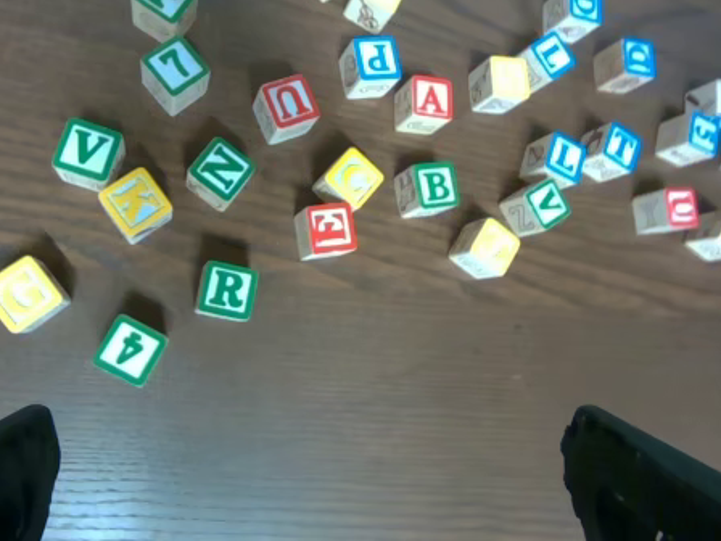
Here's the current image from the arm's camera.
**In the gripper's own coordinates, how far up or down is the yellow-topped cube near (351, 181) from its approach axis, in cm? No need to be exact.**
The gripper should go 3 cm down.

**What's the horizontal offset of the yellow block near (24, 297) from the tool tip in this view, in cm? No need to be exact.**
15 cm left, approximately.

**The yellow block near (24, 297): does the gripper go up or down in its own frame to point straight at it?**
The gripper should go down.

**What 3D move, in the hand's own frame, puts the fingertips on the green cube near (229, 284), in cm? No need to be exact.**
Move 4 cm left, 8 cm down and 19 cm forward.

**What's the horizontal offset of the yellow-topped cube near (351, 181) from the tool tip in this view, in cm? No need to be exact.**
3 cm right, approximately.

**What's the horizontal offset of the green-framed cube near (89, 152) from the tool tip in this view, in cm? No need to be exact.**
12 cm left, approximately.

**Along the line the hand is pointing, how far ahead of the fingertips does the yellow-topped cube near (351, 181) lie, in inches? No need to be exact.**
About 10 in.

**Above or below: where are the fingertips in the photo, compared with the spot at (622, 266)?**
In the photo, the fingertips are below the spot at (622, 266).

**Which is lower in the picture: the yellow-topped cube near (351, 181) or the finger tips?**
The finger tips are lower in the picture.

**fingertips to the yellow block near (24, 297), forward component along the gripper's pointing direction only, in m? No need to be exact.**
Approximately 0.16 m.

